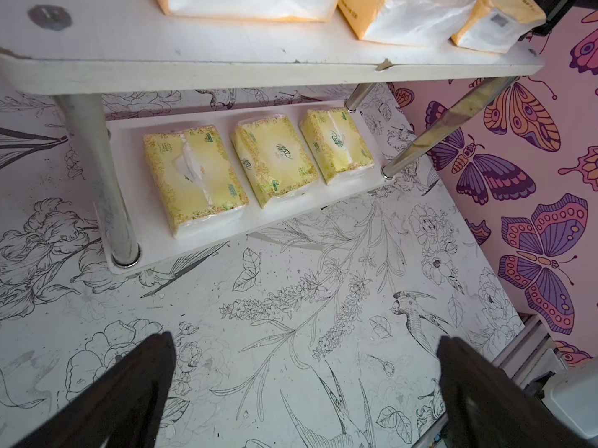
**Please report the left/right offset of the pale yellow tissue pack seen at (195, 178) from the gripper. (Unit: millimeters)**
left by 135

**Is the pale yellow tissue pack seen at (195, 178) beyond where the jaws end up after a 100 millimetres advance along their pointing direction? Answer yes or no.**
yes

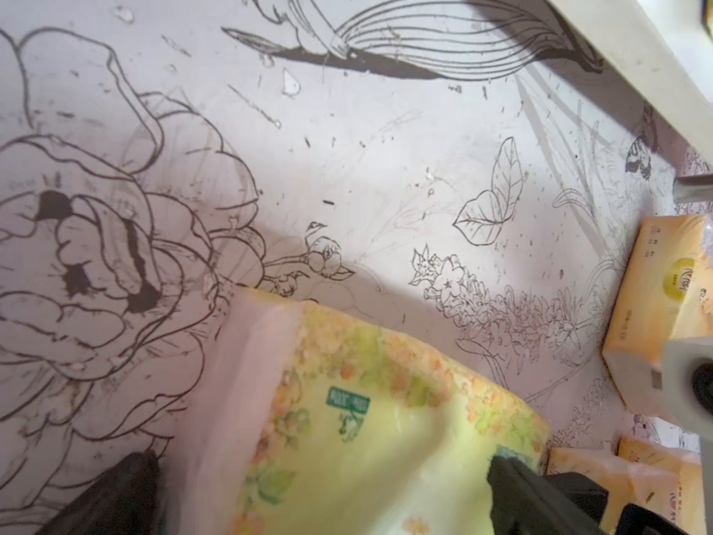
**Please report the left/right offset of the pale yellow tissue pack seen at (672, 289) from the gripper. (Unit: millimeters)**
right by 245

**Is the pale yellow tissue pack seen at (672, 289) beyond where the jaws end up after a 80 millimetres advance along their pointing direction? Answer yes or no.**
yes

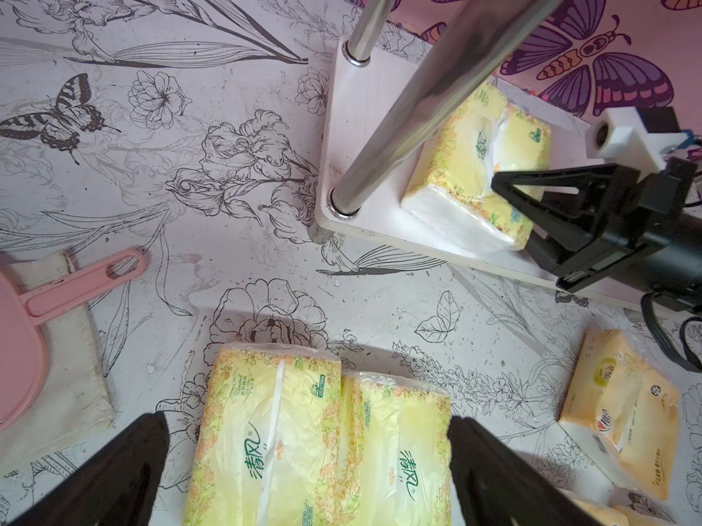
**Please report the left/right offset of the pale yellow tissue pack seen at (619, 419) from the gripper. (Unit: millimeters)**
right by 317

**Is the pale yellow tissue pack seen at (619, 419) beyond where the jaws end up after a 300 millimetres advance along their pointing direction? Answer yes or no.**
no

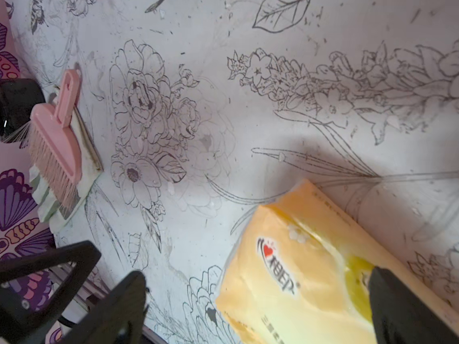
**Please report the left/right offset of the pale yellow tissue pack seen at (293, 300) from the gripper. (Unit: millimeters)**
right by 16

